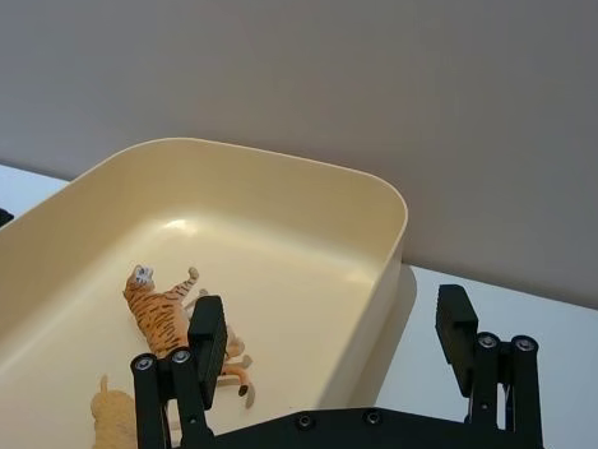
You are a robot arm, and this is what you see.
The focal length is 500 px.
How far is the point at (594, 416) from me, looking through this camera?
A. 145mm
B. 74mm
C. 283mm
C.
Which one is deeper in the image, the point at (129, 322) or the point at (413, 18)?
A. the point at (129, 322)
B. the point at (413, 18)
A.
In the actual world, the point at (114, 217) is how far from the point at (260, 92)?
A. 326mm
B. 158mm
B.
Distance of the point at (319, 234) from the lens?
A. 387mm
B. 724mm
A.
